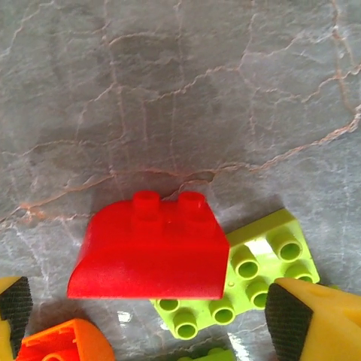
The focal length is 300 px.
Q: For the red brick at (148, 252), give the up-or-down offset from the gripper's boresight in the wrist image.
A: up by 1.7 centimeters
